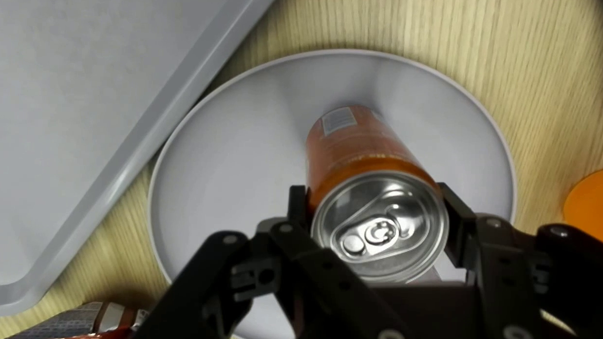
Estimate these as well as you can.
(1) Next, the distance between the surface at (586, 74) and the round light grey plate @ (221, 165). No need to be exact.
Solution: I get 248 mm.
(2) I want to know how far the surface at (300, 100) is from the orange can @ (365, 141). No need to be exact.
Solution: Looks like 79 mm.
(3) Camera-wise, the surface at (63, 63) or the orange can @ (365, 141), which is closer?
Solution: The orange can @ (365, 141) is nearer.
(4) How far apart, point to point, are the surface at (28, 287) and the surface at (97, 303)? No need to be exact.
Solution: Around 60 mm.
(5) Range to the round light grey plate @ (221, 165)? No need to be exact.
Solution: Estimated at 247 mm.
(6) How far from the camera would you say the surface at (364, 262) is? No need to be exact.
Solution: Roughly 148 mm from the viewpoint.
